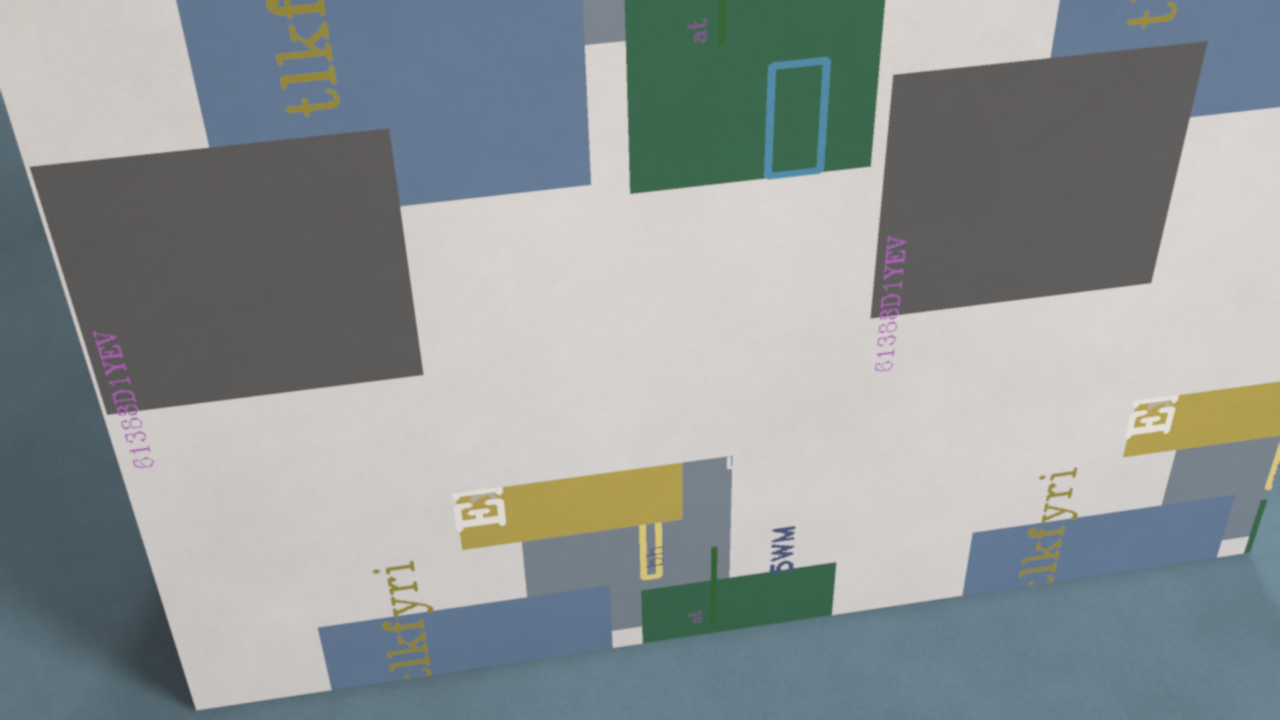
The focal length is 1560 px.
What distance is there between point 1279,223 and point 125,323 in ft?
0.616

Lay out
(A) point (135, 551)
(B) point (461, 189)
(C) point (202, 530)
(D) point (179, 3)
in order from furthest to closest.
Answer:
(A) point (135, 551)
(C) point (202, 530)
(B) point (461, 189)
(D) point (179, 3)

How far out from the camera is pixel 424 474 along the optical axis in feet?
0.866

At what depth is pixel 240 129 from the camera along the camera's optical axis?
0.715ft

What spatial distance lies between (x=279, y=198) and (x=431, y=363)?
0.127 feet

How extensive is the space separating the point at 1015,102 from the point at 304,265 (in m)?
0.110

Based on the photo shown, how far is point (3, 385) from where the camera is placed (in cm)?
36.7

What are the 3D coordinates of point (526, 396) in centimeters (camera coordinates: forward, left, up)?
(25.7, 1.9, -0.6)

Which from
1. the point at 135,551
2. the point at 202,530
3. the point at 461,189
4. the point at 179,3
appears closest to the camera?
the point at 179,3

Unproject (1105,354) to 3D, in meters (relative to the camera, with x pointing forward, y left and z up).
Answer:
(0.275, -0.082, 0.001)

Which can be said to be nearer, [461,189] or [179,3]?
[179,3]

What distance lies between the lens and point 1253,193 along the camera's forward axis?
0.257 m

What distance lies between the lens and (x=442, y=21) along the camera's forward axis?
21.3 centimetres

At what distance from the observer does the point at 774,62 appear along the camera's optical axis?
8.90 inches

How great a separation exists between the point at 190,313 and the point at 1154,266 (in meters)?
0.157

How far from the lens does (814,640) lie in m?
0.302

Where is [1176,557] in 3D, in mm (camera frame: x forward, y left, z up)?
(313, -108, -40)

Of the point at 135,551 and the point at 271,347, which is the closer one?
the point at 271,347

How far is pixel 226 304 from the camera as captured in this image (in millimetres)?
236

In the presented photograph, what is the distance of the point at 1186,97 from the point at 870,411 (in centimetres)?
7.3

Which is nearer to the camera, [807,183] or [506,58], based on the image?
[506,58]

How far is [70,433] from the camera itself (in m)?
0.353

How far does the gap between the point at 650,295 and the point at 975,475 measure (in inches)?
3.09
